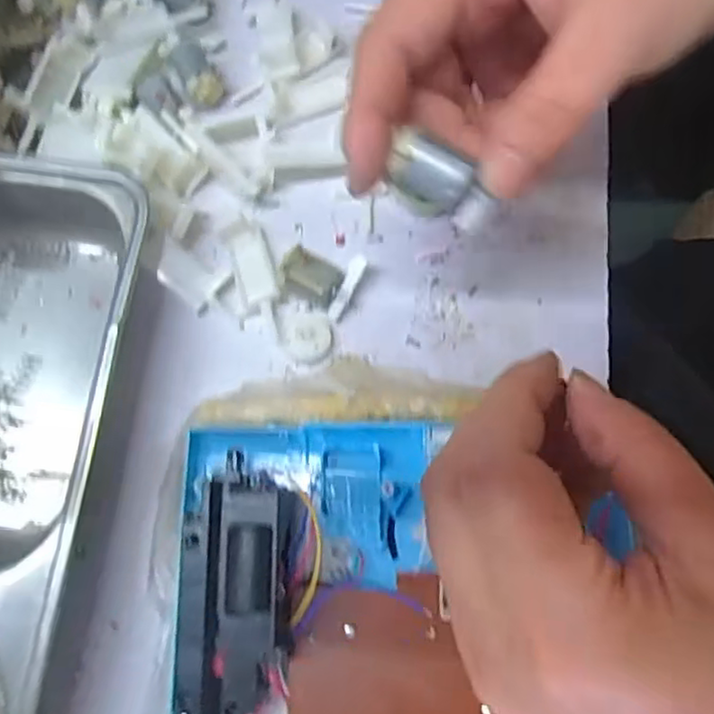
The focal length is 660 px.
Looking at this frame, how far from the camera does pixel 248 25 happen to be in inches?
13.17

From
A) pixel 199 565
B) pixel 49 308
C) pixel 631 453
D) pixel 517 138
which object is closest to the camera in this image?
pixel 631 453

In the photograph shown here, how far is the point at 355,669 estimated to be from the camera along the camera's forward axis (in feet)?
0.761

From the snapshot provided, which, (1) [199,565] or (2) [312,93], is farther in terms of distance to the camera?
(2) [312,93]

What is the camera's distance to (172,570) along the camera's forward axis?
25.0 centimetres

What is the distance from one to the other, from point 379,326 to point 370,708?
153 millimetres

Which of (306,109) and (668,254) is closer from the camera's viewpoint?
(306,109)

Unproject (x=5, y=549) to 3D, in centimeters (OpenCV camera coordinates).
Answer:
(-14.4, 7.9, 27.0)

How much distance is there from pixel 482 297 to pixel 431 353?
0.117 ft

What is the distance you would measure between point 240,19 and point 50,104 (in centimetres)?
10.3

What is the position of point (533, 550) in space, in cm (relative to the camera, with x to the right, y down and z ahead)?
(3.7, 4.1, 14.0)

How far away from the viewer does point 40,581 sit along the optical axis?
24.2cm

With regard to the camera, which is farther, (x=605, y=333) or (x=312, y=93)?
(x=312, y=93)

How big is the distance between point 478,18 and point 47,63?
214 mm

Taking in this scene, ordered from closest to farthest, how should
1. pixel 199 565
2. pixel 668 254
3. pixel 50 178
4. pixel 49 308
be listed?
1. pixel 199 565
2. pixel 50 178
3. pixel 49 308
4. pixel 668 254

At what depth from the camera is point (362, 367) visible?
263 mm

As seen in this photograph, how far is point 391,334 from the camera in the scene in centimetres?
29.9

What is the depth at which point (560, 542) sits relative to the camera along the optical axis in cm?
14.1

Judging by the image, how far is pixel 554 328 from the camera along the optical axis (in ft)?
0.973

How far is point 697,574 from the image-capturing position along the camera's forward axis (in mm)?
147

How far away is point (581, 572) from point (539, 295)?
18.1 centimetres

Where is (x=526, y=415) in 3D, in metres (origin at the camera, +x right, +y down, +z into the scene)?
(0.041, 0.014, 0.160)

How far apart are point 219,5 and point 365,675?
319 mm
